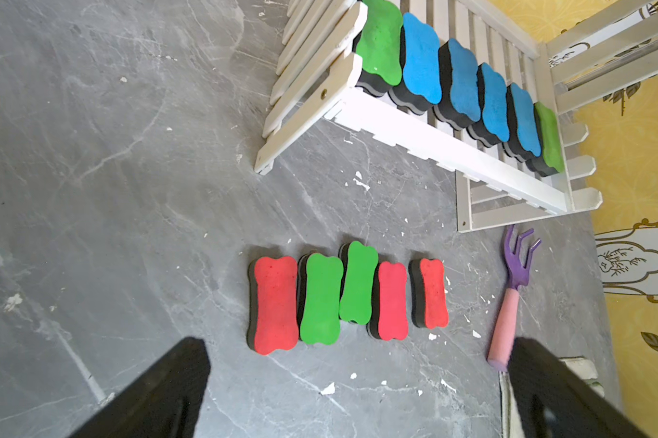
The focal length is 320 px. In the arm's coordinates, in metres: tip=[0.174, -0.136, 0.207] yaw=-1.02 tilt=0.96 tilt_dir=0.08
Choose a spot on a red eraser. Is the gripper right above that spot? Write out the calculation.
Red eraser: pixel (272, 273)
Where the gripper would land: (211, 320)
Error right in the image ≈ 0.040 m
Error up in the image ≈ 0.034 m
Image right, in the arm's axes = (cos(yaw), sin(yaw)) = (cos(-1.02), sin(-1.02)) = (0.523, -0.852)
Image up, in the arm's axes = (-sin(yaw), cos(yaw)) = (0.852, 0.523)
Move = error right · image right + error up · image up = 0.040 · (0.523, -0.852) + 0.034 · (0.852, 0.523) = (0.050, -0.016) m
New position = tip + move = (0.174, -0.136) + (0.050, -0.016) = (0.224, -0.152) m
Length of the move = √(0.050² + (-0.016)²) = 0.052 m
Lined up (within 0.02 m)? 0.052 ≥ 0.02, so no
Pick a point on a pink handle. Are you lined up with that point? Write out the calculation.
Pink handle: pixel (503, 335)
Where the gripper would land: (211, 320)
Error right in the image ≈ 0.354 m
Error up in the image ≈ -0.027 m
Image right, in the arm's axes = (cos(yaw), sin(yaw)) = (cos(-1.02), sin(-1.02)) = (0.523, -0.852)
Image up, in the arm's axes = (-sin(yaw), cos(yaw)) = (0.852, 0.523)
Move = error right · image right + error up · image up = 0.354 · (0.523, -0.852) + (-0.027) · (0.852, 0.523) = (0.162, -0.316) m
New position = tip + move = (0.174, -0.136) + (0.162, -0.316) = (0.336, -0.452) m
Length of the move = √(0.162² + (-0.316)²) = 0.355 m
Lined up (within 0.02 m)? 0.355 ≥ 0.02, so no
